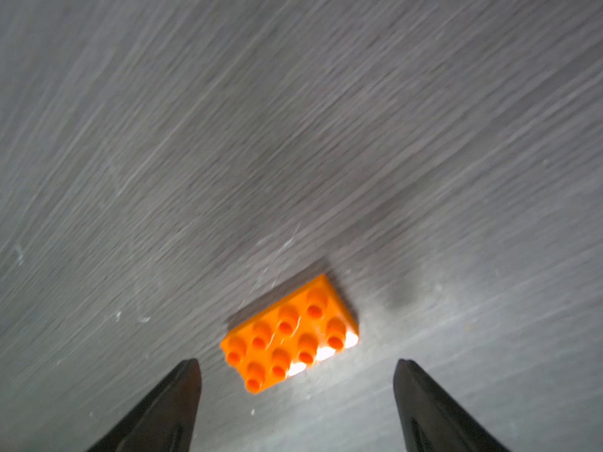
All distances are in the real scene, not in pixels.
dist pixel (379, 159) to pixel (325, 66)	3.9 cm
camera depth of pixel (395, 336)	11.5 cm
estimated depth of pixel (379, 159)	10.0 cm
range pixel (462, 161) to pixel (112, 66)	15.5 cm
